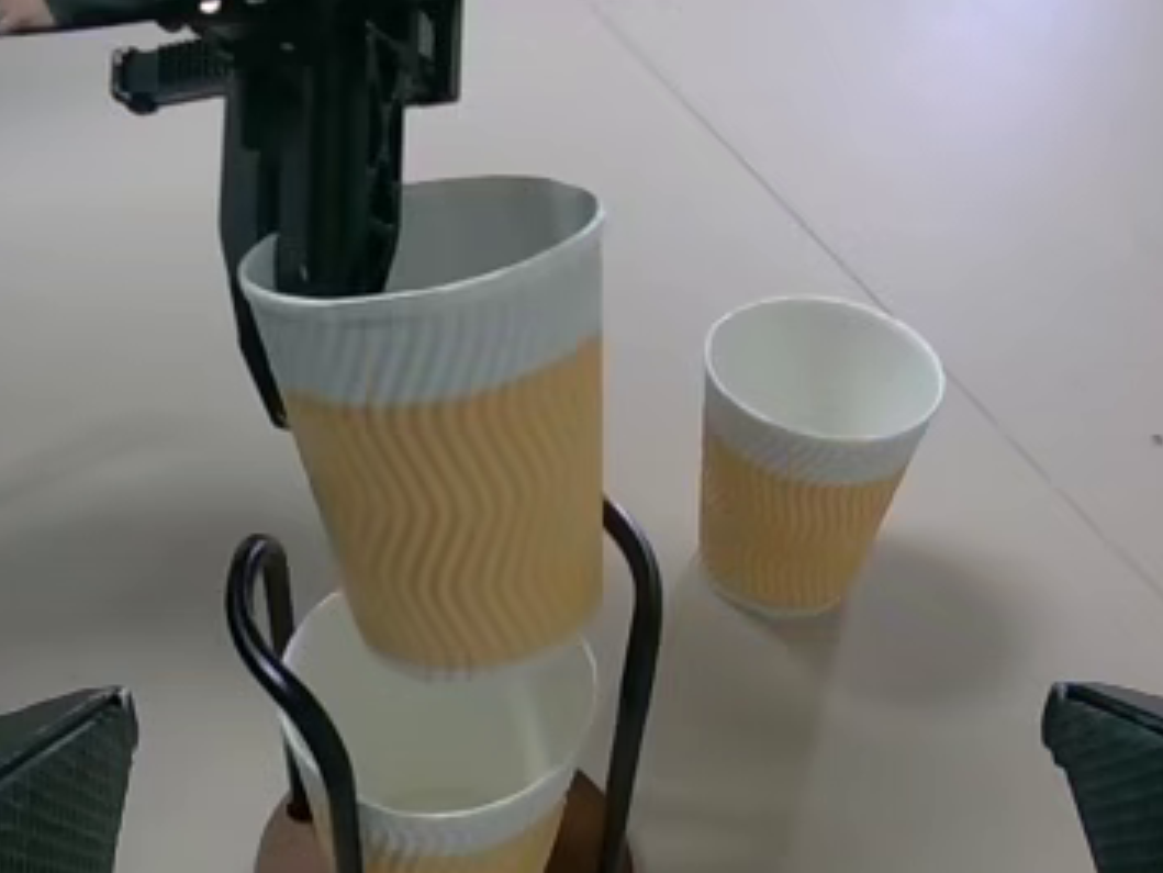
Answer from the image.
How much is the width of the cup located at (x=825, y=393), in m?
I'd put it at 0.061 metres.
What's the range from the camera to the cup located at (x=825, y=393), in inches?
Roughly 16.9 inches from the viewpoint.
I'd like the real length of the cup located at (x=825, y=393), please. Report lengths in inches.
around 4.0 inches
